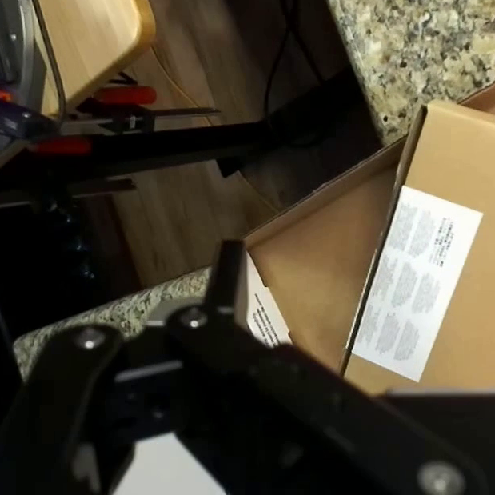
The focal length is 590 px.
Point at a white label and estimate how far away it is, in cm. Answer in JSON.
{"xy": [434, 225], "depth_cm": 35.9}
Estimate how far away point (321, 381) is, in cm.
9.1
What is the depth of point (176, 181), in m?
1.732
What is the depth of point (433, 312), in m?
0.379
